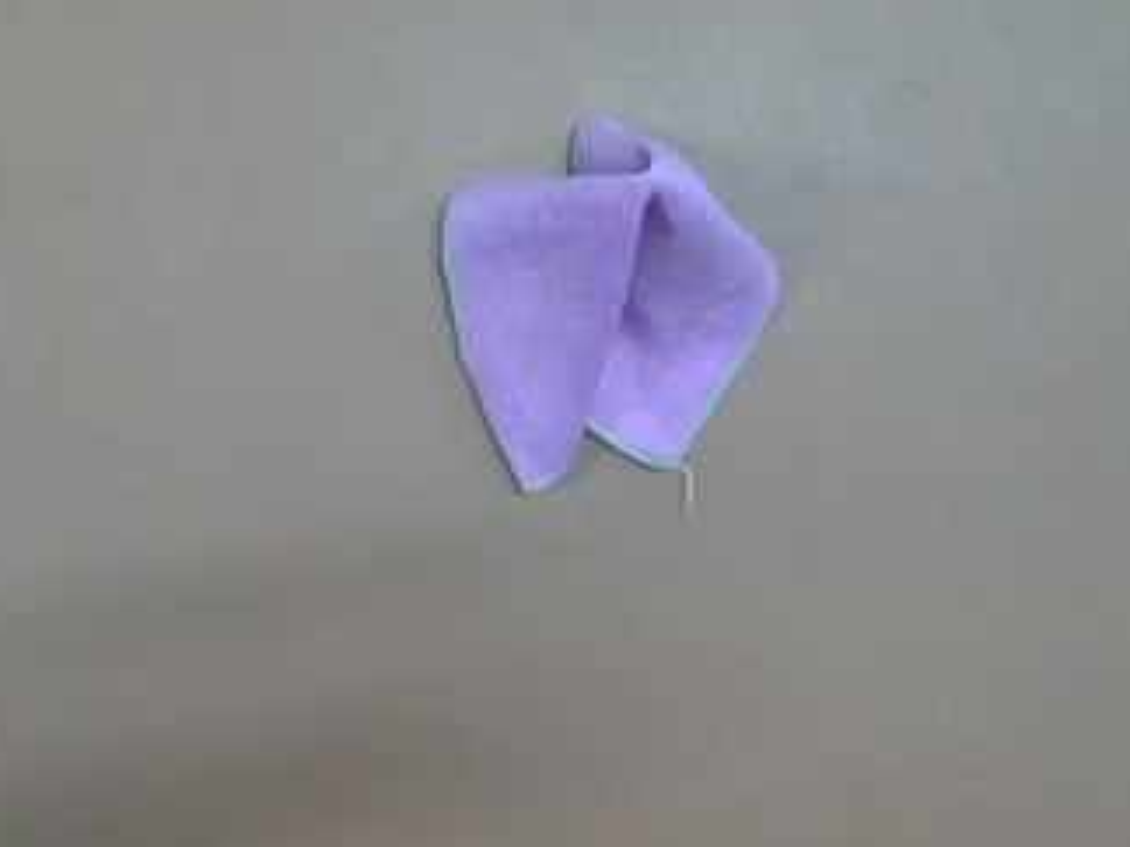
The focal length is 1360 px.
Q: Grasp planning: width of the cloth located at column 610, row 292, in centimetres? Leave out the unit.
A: 13.6
